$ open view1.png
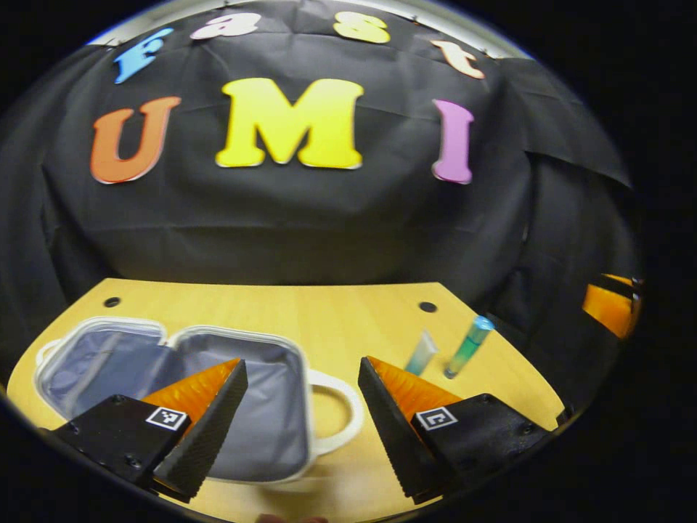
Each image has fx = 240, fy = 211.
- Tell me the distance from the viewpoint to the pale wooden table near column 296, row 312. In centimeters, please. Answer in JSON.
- {"result_cm": 48.5}
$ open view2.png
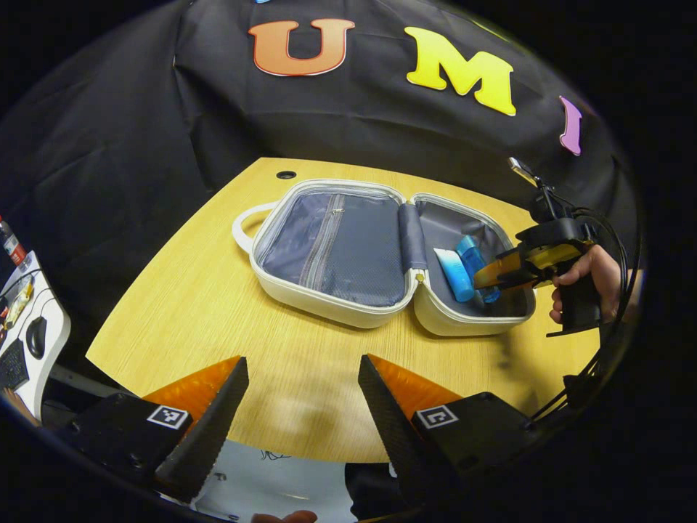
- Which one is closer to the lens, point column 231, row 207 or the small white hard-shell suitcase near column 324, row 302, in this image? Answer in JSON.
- {"result": "small white hard-shell suitcase near column 324, row 302"}
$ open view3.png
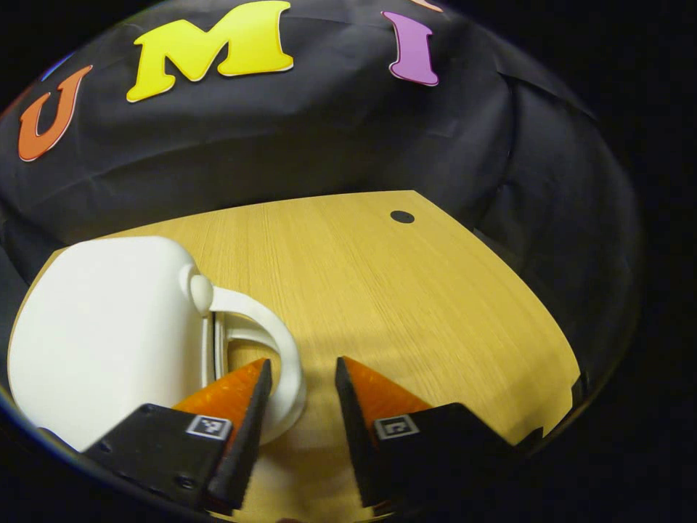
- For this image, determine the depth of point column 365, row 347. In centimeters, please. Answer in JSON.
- {"result_cm": 24.8}
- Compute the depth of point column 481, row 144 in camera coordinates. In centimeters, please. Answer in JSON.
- {"result_cm": 52.5}
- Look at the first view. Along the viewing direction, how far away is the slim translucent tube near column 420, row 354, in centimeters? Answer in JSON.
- {"result_cm": 30.1}
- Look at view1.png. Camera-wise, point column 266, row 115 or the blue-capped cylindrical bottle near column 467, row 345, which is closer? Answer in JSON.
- {"result": "blue-capped cylindrical bottle near column 467, row 345"}
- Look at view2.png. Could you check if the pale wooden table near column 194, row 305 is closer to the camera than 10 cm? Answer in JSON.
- {"result": false}
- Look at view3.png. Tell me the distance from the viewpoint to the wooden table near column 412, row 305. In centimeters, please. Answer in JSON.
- {"result_cm": 30.7}
